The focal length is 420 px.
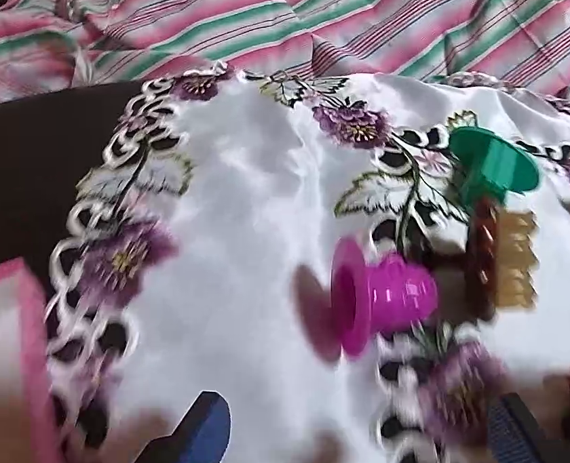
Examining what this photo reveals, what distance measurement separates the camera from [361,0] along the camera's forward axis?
536 millimetres

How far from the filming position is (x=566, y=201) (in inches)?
11.37

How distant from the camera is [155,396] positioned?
6.67 inches

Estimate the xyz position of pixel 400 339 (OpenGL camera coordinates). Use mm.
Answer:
(56, -53, -194)

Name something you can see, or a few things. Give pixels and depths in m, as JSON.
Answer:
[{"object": "brown scalp brush", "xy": [492, 257], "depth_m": 0.173}, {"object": "striped sheet", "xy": [265, 0], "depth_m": 0.500}, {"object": "white satin cloth", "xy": [258, 190], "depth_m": 0.257}]

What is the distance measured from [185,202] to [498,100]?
1.076 feet

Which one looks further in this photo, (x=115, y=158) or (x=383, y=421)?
(x=115, y=158)

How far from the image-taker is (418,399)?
0.565 feet

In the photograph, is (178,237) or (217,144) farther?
(217,144)

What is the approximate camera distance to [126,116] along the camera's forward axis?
30.8 cm

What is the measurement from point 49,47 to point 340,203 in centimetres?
39.4

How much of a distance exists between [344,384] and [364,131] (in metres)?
0.196

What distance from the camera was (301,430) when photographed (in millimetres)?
164

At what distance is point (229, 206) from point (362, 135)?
12.0 centimetres

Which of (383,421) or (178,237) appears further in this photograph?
(178,237)

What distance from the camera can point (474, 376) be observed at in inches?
7.05

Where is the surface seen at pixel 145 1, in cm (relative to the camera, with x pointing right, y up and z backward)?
(-19.9, 31.2, -48.3)

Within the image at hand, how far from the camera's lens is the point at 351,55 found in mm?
513
